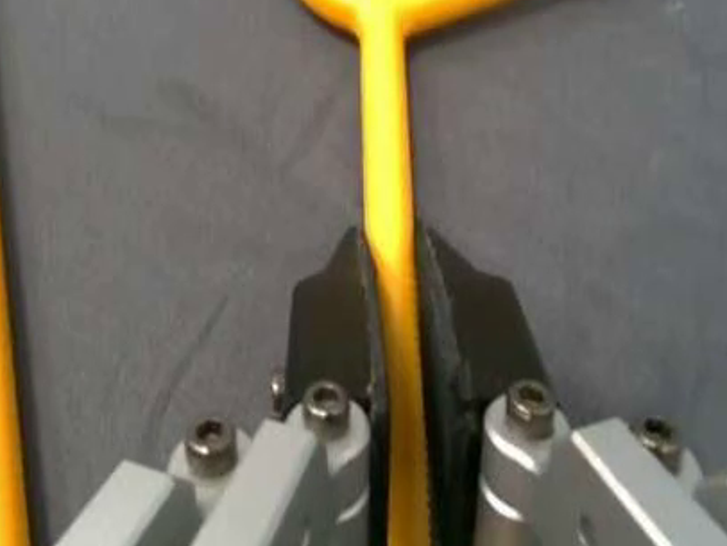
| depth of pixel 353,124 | 16.1 centimeters |
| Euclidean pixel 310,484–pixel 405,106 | 9.8 centimeters |
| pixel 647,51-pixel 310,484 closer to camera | Pixel 310,484 |
